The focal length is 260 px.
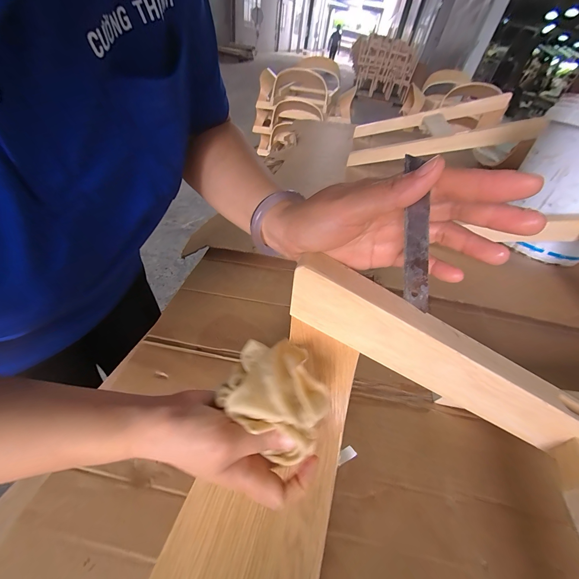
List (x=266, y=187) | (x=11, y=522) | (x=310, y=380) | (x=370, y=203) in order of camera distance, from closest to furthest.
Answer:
(x=370, y=203) < (x=310, y=380) < (x=266, y=187) < (x=11, y=522)

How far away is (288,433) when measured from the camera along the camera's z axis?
0.209 m

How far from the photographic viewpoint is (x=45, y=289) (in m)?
0.201

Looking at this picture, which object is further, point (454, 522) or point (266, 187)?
point (454, 522)

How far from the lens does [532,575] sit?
11.36 inches

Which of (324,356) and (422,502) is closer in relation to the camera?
(324,356)

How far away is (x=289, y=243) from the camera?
22.8 cm

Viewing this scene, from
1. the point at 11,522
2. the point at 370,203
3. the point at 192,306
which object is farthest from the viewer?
the point at 192,306

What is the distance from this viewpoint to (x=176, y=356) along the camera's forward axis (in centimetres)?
45.5

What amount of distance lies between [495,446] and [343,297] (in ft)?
1.256

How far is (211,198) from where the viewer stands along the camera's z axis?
325 millimetres

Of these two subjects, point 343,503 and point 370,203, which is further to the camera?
point 343,503

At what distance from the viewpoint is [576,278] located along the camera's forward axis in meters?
0.669

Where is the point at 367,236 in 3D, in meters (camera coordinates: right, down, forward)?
(0.066, -0.045, 0.223)

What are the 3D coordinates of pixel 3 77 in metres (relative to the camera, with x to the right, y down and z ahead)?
(-0.151, -0.112, 0.139)

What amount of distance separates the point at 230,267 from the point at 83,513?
45.8 cm

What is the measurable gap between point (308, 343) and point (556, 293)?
0.723 metres

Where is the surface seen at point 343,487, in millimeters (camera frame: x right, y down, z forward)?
(69, 251, 332)

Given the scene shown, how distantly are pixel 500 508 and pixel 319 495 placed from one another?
9.74 inches

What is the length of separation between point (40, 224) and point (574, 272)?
1059mm

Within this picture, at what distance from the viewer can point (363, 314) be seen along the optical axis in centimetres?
22.7

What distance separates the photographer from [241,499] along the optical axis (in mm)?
294

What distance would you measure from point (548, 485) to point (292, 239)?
479 millimetres
